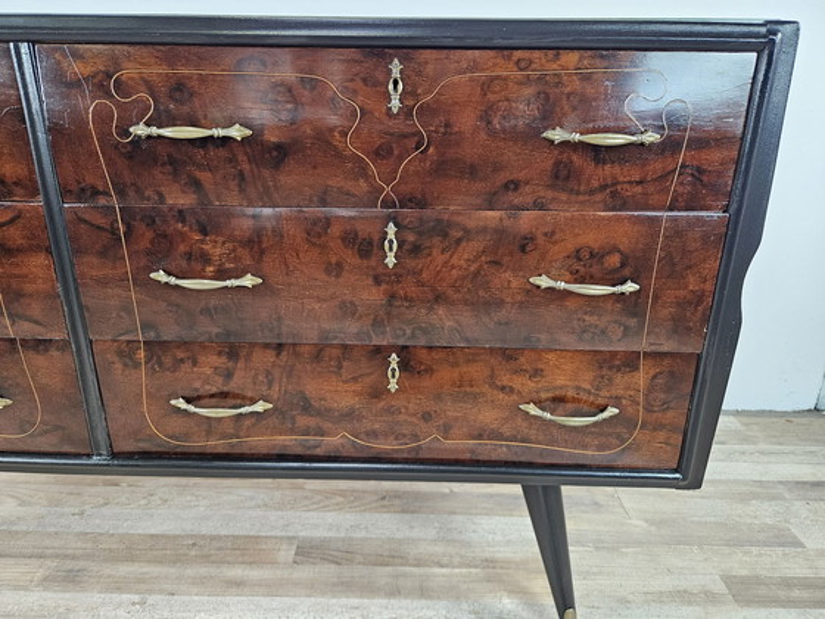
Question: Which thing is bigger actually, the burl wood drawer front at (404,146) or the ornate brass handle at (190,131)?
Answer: burl wood drawer front

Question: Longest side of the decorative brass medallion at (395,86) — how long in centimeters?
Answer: 6

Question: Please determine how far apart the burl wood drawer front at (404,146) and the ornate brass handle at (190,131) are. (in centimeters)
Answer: 24

